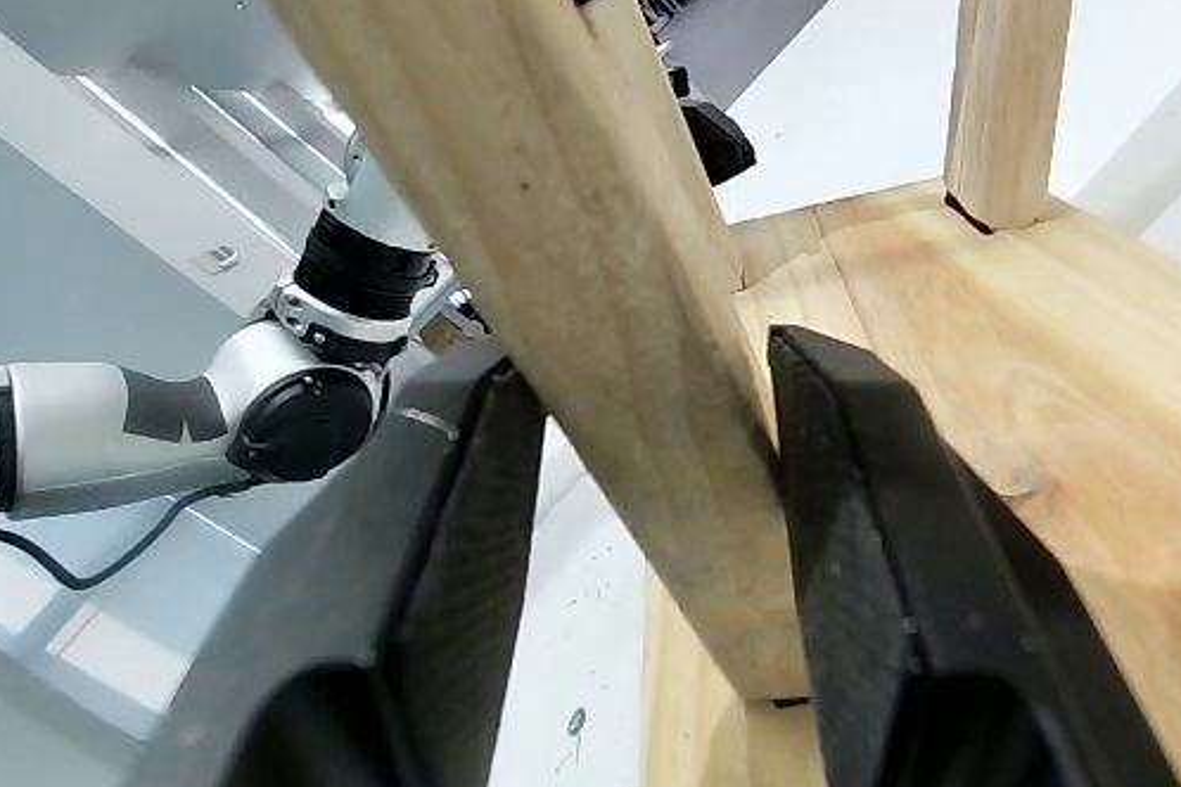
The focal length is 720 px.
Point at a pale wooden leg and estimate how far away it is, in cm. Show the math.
Position in the image: (1016, 13)
Edge pixels: (958, 40), (1064, 52)
Apparent size = sqrt((1064 - 958)**2 + (52 - 40)**2) = 107 px
Physical size ~ 3.1 cm
Depth = focal length * physical size / apparent size = 720 * 3.1 / 107 = 20.9 cm
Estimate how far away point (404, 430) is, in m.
0.07
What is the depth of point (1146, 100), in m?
0.27
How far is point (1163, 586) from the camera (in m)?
0.12
